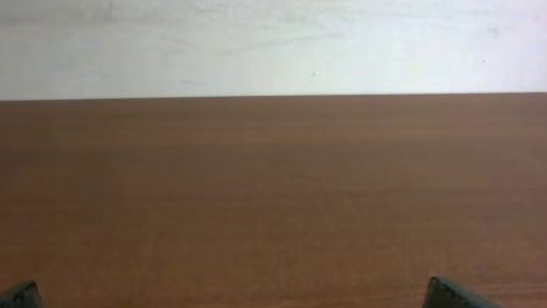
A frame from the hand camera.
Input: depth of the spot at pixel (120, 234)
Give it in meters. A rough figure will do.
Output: 0.34 m.
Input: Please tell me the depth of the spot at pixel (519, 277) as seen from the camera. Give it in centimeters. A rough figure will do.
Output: 33 cm.
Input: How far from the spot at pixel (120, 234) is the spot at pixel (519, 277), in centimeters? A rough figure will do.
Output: 34 cm.
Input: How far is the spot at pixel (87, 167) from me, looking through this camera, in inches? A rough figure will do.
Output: 17 in.
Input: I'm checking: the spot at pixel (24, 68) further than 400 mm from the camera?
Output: Yes.
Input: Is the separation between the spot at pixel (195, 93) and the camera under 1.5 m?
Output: Yes.
